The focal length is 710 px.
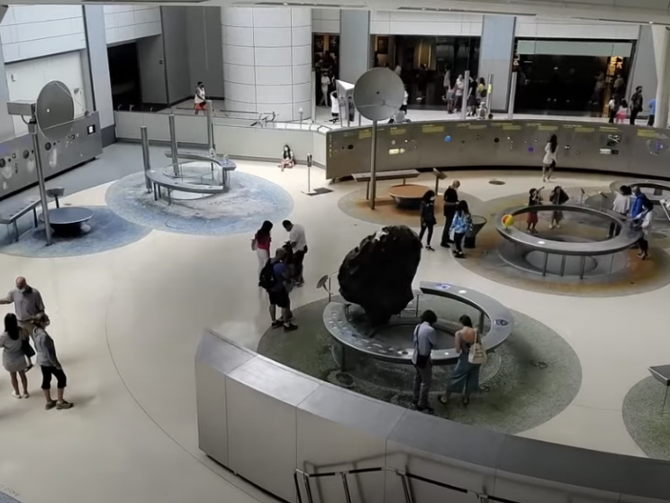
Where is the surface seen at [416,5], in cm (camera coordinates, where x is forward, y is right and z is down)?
(1771, 202, -612)

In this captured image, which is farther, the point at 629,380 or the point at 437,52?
the point at 437,52

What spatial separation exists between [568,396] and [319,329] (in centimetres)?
420

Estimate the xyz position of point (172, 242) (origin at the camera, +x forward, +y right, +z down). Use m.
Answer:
(16.51, -3.84, -0.20)

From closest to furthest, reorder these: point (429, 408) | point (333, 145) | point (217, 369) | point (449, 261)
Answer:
point (217, 369) → point (429, 408) → point (449, 261) → point (333, 145)

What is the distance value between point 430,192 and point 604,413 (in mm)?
6948

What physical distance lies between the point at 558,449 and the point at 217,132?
63.8ft

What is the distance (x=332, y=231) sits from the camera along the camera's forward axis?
56.7 feet

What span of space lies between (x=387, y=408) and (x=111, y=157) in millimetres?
19826

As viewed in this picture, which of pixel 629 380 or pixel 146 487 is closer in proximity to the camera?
pixel 146 487

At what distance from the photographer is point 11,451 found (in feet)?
29.7

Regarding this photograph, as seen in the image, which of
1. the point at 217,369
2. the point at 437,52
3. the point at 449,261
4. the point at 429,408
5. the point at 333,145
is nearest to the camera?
the point at 217,369

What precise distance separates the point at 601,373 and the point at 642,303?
3.17 metres

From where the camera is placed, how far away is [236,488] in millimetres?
8493

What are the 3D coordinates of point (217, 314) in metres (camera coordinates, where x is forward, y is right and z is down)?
(12.90, -2.16, 1.15)

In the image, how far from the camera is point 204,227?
1748 cm

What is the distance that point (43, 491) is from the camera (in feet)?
27.4

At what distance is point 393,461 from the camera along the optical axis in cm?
702

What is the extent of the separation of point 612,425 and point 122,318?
27.2ft

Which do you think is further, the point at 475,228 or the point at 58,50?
the point at 58,50

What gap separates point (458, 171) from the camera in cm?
2280

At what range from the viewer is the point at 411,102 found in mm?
32256

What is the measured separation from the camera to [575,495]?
623cm
